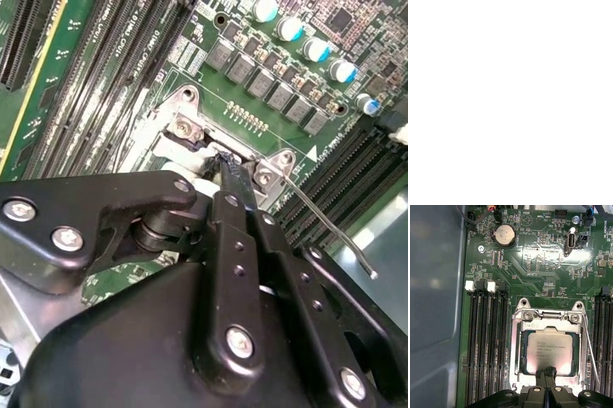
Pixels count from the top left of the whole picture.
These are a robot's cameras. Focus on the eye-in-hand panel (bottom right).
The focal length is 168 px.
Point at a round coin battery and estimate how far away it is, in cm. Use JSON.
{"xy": [504, 235], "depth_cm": 16.6}
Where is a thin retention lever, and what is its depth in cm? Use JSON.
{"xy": [590, 348], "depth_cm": 16.8}
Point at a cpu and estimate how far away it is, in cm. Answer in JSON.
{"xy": [550, 346], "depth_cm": 16.2}
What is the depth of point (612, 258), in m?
0.171
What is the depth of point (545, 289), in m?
0.171
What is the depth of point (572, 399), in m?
0.092
